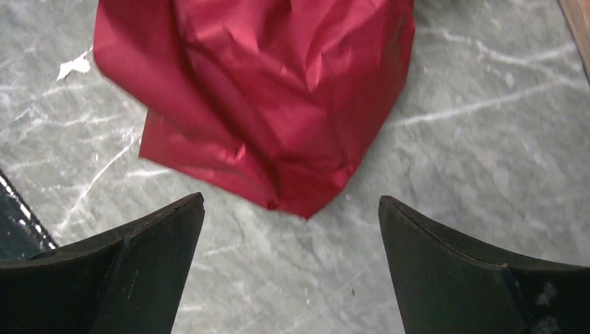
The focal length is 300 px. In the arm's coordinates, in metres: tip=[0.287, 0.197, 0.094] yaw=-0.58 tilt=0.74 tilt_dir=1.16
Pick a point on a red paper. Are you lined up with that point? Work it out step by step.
Red paper: at (265, 78)
Spot straight below the gripper: (302, 184)
Error right in the picture ≈ -0.014 m
Error up in the picture ≈ 0.061 m
Picture right, in the arm's axes = (cos(yaw), sin(yaw)) = (cos(-0.58), sin(-0.58)) = (0.836, -0.548)
Picture up, in the arm's axes = (-sin(yaw), cos(yaw)) = (0.548, 0.836)
Move = error right · picture right + error up · picture up = -0.014 · (0.836, -0.548) + 0.061 · (0.548, 0.836) = (0.022, 0.059) m
Goal = tip + move = (0.287, 0.197) + (0.022, 0.059) = (0.309, 0.256) m
Length of the move = √(0.022² + 0.059²) = 0.063 m
Lined up (within 0.02 m)? 0.063 ≥ 0.02, so no
